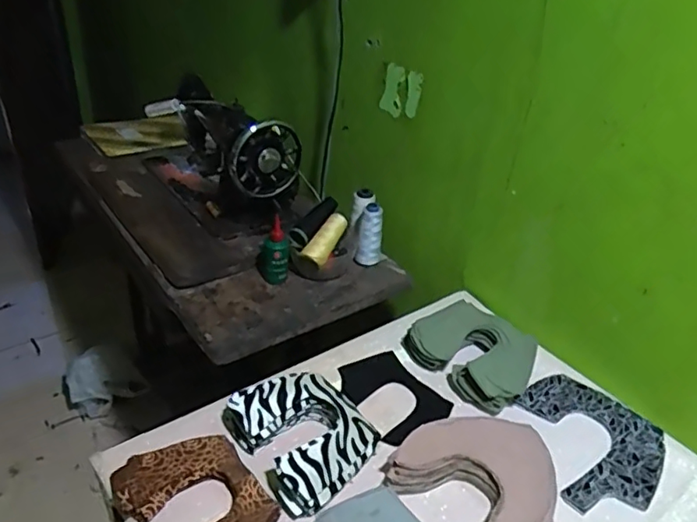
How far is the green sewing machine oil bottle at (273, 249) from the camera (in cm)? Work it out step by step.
Edges: (277, 214), (270, 284)
True size ≈ 11.8 cm
Size in the image = √((277 − 270)² + (284 − 214)²) = 70 px
Focal length ≈ 570 px
Distance from the camera = focal length × true size / size in the image = 570 × 11.8 / 70 = 96.1 cm
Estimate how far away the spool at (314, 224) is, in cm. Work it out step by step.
Edges: (332, 197), (291, 245)
True size ≈ 11.1 cm
Size in the image = √((332 − 291)² + (245 − 197)²) = 63 px
Distance from the camera = focal length × true size / size in the image = 570 × 11.1 / 63 = 100.4 cm
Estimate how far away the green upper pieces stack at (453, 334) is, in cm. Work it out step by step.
Edges: (414, 322), (524, 391)
True size ≈ 18.6 cm
Size in the image = √((524 − 414)² + (391 − 322)²) = 130 px
Distance from the camera = focal length × true size / size in the image = 570 × 18.6 / 130 = 81.6 cm
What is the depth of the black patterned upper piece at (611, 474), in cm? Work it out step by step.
Edges: (518, 397), (647, 507)
True size ≈ 21.6 cm
Size in the image = √((647 − 518)² + (507 − 397)²) = 170 px
Distance from the camera = focal length × true size / size in the image = 570 × 21.6 / 170 = 72.4 cm
